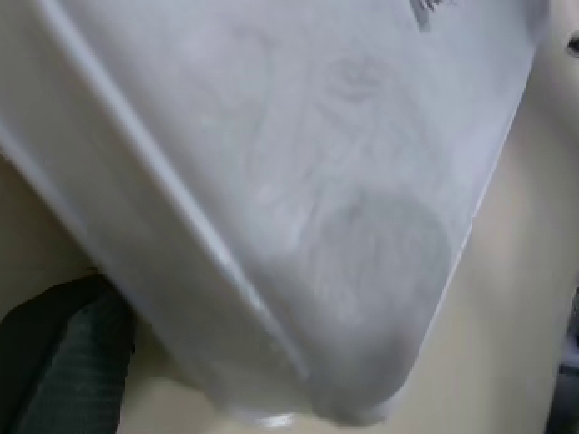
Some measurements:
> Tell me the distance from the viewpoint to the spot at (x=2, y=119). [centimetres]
7.7 cm
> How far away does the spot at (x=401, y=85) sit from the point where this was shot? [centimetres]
10.7 cm
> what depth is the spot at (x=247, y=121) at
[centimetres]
7.5 cm
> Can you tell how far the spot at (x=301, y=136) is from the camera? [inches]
3.2 in
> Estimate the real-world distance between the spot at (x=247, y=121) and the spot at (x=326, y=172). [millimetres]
14 mm
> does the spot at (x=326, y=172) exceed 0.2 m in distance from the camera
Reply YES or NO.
NO
